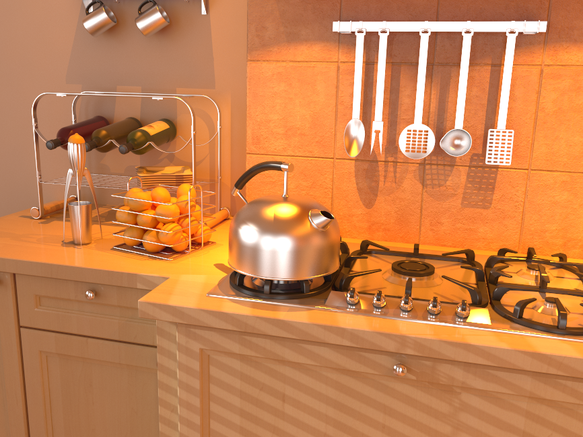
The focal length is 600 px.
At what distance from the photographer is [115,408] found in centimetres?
147

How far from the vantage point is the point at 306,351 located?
113 cm

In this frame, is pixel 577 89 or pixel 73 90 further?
pixel 73 90

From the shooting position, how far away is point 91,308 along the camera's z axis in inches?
56.1

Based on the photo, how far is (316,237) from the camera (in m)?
1.19

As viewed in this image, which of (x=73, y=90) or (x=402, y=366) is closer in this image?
(x=402, y=366)

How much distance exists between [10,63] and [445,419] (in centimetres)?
177

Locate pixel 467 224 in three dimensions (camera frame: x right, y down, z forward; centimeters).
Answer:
(47, 2, 160)

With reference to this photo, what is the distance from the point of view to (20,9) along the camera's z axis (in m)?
1.95

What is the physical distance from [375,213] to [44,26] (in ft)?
4.06

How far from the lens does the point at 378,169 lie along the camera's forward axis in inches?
64.0

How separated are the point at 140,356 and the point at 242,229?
1.47 feet

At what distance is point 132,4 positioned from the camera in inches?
72.9

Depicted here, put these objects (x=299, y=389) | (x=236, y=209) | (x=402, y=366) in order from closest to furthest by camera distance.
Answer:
(x=402, y=366)
(x=299, y=389)
(x=236, y=209)

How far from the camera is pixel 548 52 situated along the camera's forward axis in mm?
1465

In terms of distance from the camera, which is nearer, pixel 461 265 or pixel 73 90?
pixel 461 265

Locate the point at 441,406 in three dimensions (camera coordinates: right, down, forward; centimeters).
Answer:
(27, 35, 110)

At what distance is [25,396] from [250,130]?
0.93 m

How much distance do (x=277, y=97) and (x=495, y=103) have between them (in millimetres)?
570

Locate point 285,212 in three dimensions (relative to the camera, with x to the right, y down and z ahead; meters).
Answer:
(-0.01, -0.01, 1.20)

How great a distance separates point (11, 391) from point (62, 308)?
0.99 feet

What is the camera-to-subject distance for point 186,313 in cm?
116

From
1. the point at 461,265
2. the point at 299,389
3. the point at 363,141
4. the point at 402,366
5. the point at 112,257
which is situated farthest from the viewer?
the point at 363,141
